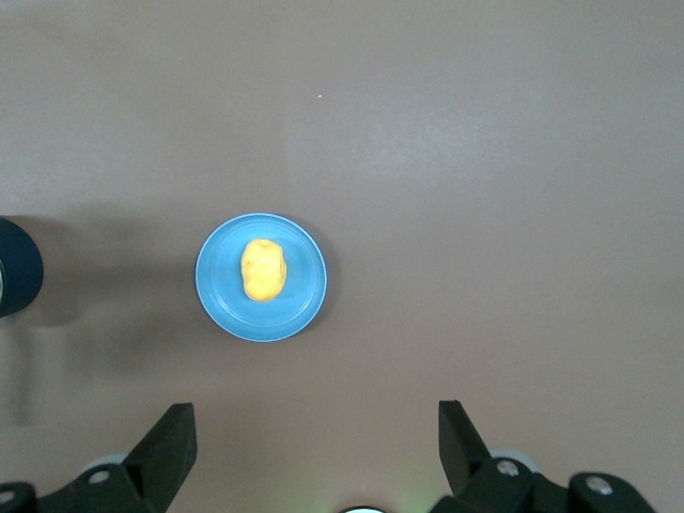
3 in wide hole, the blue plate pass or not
no

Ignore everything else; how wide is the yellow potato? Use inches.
2.5 in

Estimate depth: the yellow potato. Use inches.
23.1 in

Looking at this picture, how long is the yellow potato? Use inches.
3.5 in

